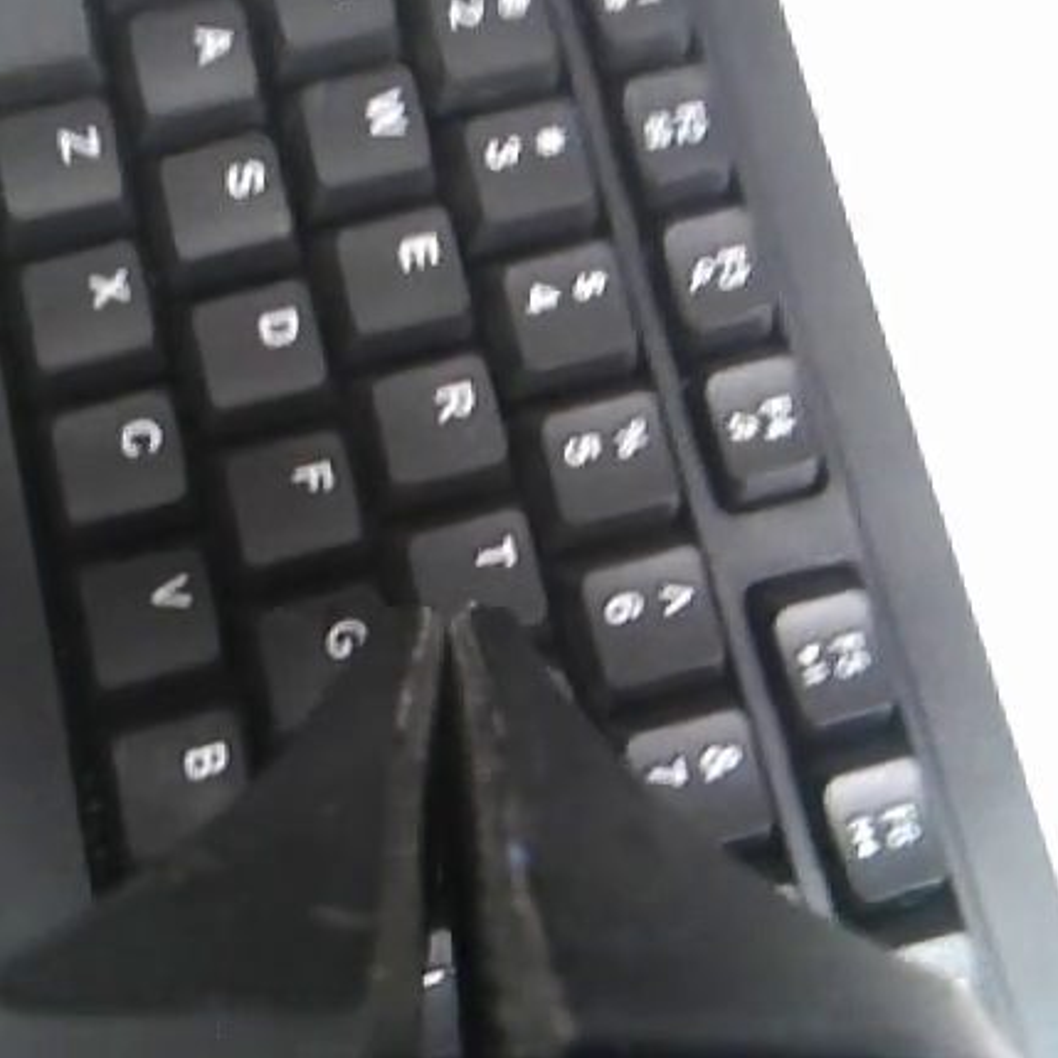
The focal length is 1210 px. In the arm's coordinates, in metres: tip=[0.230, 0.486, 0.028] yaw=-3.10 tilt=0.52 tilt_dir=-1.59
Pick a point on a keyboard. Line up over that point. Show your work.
Keyboard: at (262, 346)
Where the gripper would land: (435, 741)
Offset right in the picture: about -0.022 m
Offset up in the picture: about 0.046 m
Picture right, in the arm's axes = (cos(yaw), sin(yaw)) = (cos(-3.10), sin(-3.10)) = (-0.999, -0.042)
Picture up, in the arm's axes = (-sin(yaw), cos(yaw)) = (0.042, -0.999)
Move = offset right * picture right + offset up * picture up = -0.022 * (-0.999, -0.042) + 0.046 * (0.042, -0.999) = (0.024, -0.045) m
Target = tip + move = (0.230, 0.486) + (0.024, -0.045) = (0.254, 0.441) m
Length of the move = sqrt(0.024^2 + (-0.045)^2) = 0.051 m
Lined up before the move (within 0.02 m)? 0.051 >= 0.02, so no
